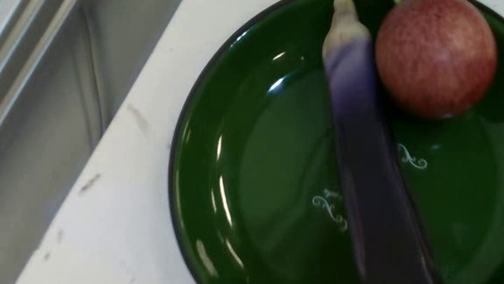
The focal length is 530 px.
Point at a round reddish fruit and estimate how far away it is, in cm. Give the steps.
Location: (435, 52)
Edges: (375, 58), (497, 58)
Size in pixels = 497 − 375 = 122 px
Actual size ≈ 6.3 cm
Distance = focal length × actual size ÷ size in pixels = 530 × 6.3 ÷ 122 = 27.4 cm
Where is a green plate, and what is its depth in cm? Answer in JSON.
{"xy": [253, 173], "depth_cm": 33.8}
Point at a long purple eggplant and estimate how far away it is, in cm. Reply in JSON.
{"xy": [381, 234], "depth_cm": 27.4}
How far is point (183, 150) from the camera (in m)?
0.319
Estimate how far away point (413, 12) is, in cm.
27.9
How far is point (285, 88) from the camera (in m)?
0.342
